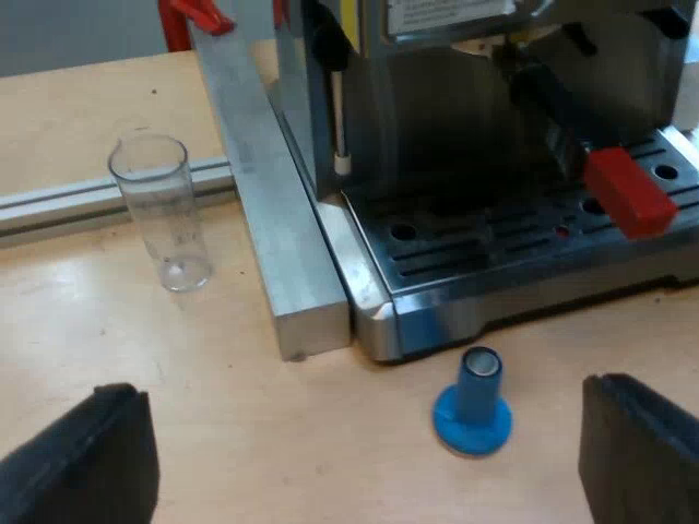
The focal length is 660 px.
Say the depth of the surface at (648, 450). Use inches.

3.7 inches

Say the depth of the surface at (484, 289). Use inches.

17.8 inches

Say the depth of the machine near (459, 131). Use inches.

19.9 inches

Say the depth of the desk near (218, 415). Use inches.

17.6 inches

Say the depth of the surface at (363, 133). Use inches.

18.9 inches

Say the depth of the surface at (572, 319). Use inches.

19.7 inches

